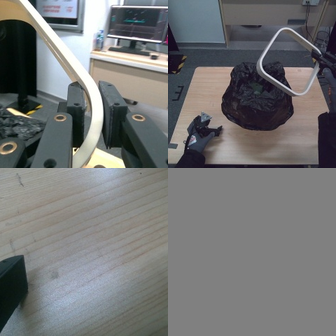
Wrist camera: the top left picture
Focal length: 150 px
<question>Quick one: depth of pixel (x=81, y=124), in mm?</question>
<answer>Pixel (x=81, y=124) sits about 76 mm away.</answer>
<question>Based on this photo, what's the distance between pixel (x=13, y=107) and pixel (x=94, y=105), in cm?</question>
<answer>I'd say 185.2 cm.</answer>
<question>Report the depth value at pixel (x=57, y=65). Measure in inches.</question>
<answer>About 71.8 in from the camera.</answer>
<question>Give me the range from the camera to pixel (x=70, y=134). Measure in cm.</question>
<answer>Depth: 5.9 cm.</answer>
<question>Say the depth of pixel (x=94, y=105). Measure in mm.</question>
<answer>86 mm from the camera.</answer>
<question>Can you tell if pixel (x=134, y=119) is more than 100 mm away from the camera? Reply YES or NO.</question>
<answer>NO.</answer>
